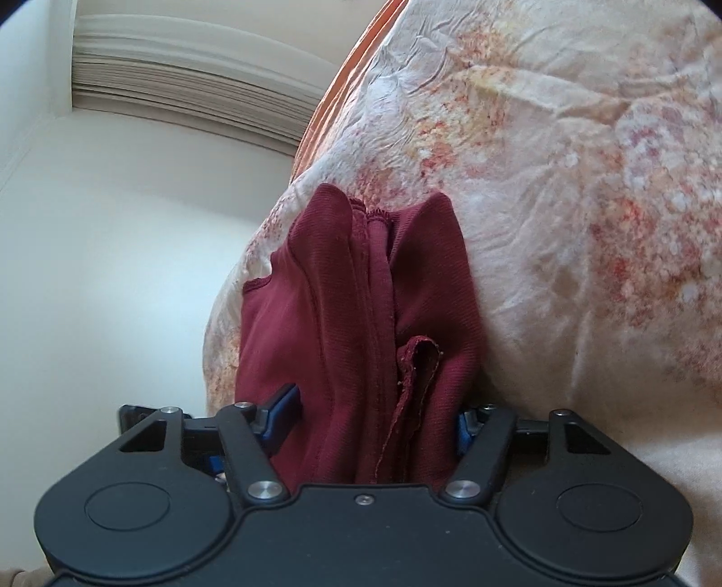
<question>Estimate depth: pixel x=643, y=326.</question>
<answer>63 mm</answer>
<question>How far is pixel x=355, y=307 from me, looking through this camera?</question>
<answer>123 mm</answer>
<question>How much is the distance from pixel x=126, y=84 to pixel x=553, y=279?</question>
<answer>2951 mm</answer>
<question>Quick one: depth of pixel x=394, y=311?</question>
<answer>123 mm</answer>
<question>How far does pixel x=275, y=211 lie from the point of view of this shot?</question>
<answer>398 mm</answer>
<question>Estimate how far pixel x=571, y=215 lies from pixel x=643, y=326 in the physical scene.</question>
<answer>44 mm</answer>
